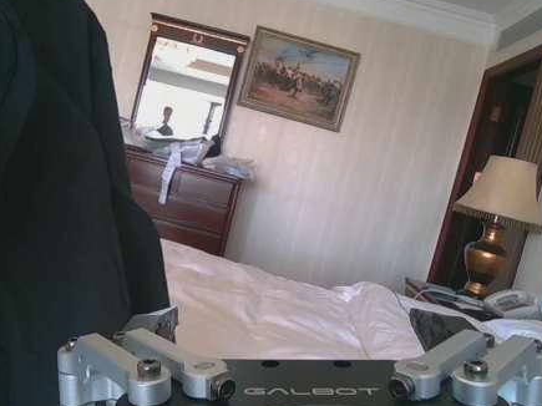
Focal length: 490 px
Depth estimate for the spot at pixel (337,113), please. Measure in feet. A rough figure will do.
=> 12 feet
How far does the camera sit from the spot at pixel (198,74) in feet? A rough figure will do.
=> 12 feet
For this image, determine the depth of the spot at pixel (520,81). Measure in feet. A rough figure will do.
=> 11 feet
